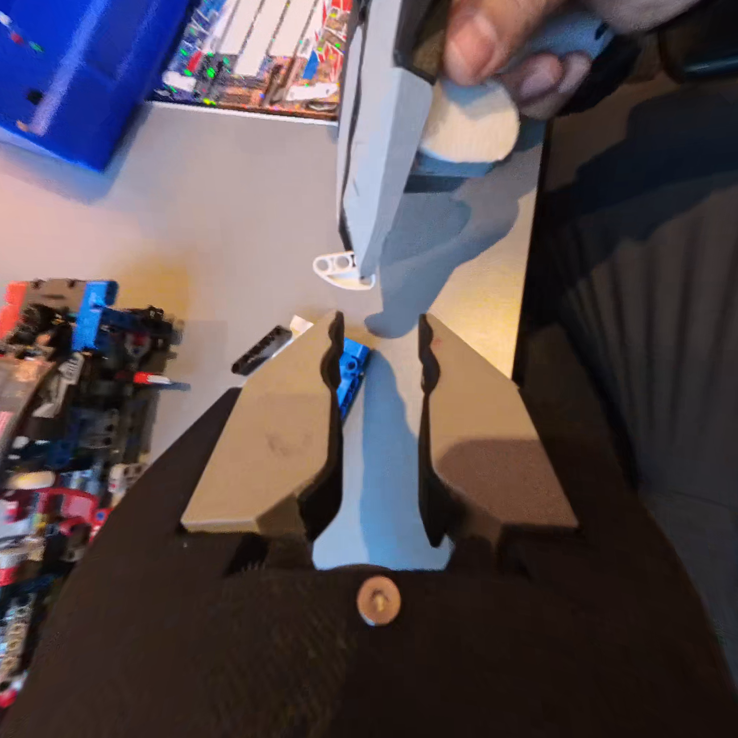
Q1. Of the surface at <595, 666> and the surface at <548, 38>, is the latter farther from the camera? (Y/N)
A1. Y

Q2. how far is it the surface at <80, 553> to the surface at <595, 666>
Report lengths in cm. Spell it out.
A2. twenty-seven centimetres

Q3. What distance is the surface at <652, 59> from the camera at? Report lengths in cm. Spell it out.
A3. twenty-four centimetres

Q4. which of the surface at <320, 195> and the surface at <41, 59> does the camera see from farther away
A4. the surface at <41, 59>

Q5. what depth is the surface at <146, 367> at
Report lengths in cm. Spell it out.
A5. twenty-five centimetres

